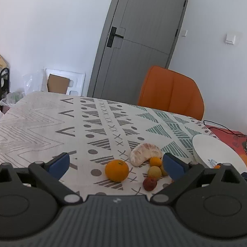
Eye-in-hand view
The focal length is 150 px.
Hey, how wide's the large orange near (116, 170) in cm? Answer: 4 centimetres.
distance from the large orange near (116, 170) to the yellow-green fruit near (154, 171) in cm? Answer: 7 centimetres.
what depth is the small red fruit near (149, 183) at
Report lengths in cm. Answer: 23 centimetres.
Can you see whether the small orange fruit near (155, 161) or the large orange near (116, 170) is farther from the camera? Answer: The small orange fruit.
